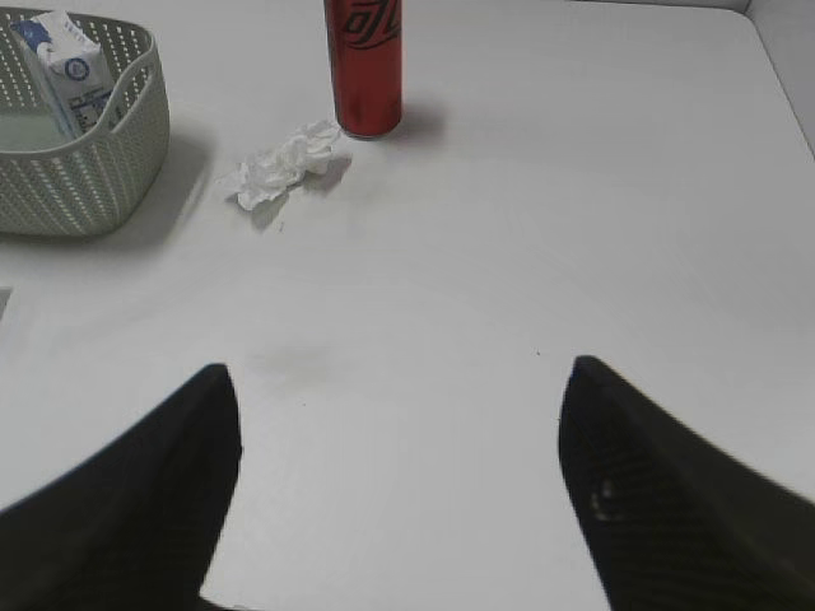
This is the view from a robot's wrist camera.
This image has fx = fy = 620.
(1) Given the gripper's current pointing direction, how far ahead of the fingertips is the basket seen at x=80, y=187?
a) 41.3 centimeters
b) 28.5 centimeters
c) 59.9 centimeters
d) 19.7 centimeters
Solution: b)
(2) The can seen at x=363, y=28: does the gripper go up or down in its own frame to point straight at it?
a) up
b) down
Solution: a)
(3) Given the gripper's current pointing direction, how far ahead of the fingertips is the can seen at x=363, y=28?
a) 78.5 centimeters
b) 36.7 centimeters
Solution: b)
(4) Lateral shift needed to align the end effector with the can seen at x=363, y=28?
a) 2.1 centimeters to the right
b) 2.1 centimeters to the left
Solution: b)
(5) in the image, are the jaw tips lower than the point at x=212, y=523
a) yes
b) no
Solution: b)
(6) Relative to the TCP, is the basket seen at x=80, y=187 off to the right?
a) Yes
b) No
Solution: b)
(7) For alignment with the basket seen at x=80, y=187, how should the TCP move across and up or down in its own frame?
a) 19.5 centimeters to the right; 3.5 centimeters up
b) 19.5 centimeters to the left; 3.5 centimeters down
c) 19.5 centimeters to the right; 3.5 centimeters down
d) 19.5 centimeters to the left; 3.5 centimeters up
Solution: b)
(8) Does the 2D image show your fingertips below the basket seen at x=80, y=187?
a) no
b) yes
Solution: b)
